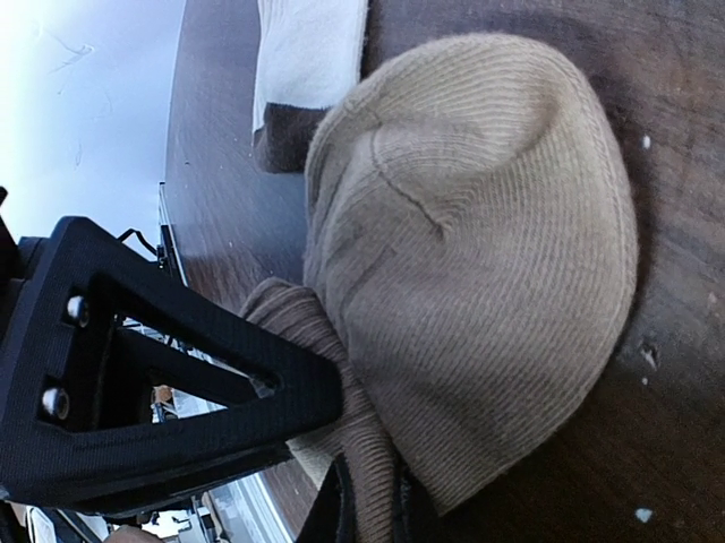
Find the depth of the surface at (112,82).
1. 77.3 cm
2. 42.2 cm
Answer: 2. 42.2 cm
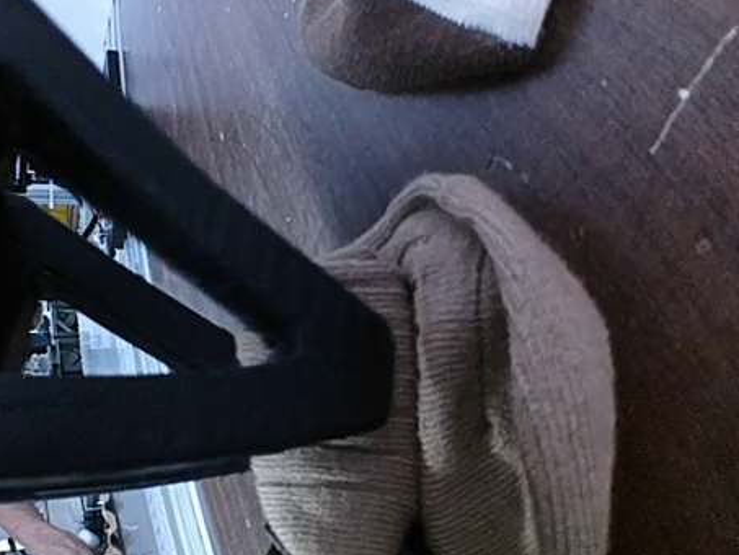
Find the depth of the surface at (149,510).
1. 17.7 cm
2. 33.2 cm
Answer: 2. 33.2 cm
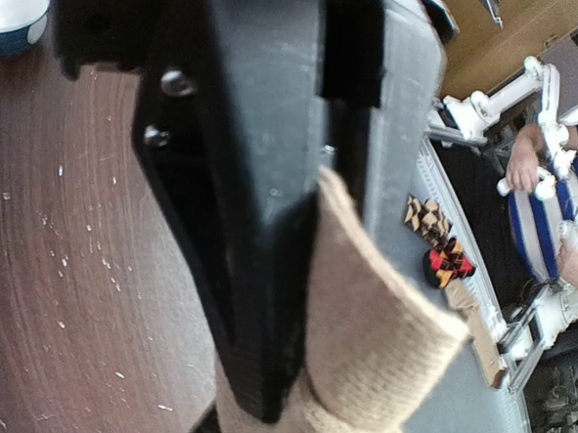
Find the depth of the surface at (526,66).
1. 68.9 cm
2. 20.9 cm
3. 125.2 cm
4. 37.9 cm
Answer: 1. 68.9 cm
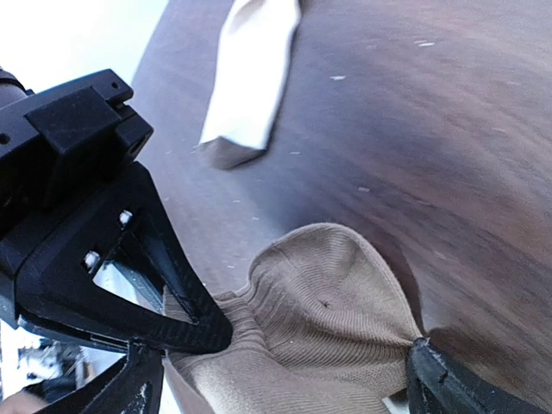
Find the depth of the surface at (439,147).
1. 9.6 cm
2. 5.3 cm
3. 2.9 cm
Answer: 1. 9.6 cm
